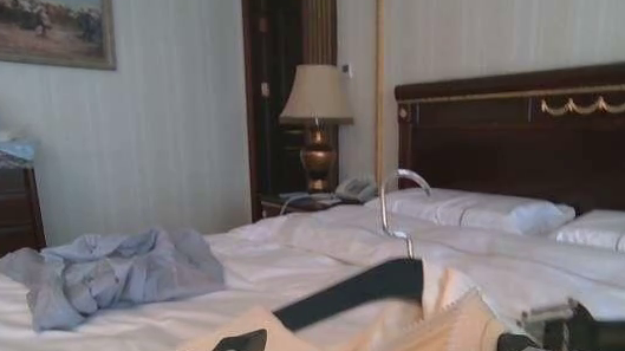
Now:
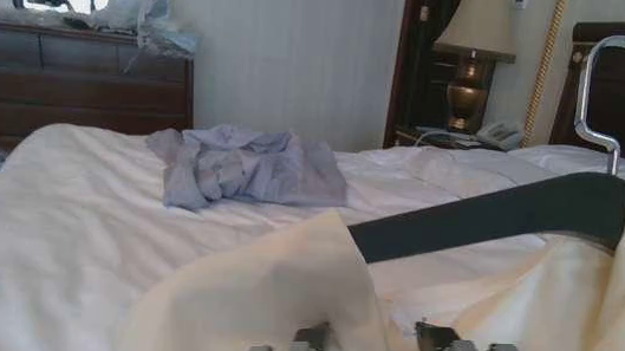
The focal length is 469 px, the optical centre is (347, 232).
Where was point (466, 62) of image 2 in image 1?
[312, 129]
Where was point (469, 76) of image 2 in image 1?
[317, 141]
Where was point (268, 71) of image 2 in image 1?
[120, 165]
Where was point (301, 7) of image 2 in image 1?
[143, 99]
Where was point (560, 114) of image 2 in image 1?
[401, 162]
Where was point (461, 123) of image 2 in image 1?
[319, 184]
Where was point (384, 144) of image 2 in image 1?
[252, 215]
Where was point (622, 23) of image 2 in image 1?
[430, 82]
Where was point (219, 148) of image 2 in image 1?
[85, 260]
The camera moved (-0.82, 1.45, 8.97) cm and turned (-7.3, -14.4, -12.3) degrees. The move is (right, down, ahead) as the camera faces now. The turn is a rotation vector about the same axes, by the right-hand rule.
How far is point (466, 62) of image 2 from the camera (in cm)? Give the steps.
Same point in image 1: (312, 129)
Lens distortion: small
Without the rotation = (312, 129) rotated by (7.3, 14.4, 12.3) degrees = (462, 69)
Disparity in y = 69 − 62 = 7 px, too small to triangulate
Estimated depth ≈ 243.4 cm
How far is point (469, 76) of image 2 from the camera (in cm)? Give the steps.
Same point in image 1: (317, 141)
Lens distortion: small
Without the rotation = (317, 141) rotated by (7.3, 14.4, 12.3) degrees = (464, 83)
Disparity in y = 83 − 76 = 7 px, too small to triangulate
Estimated depth ≈ 241.2 cm
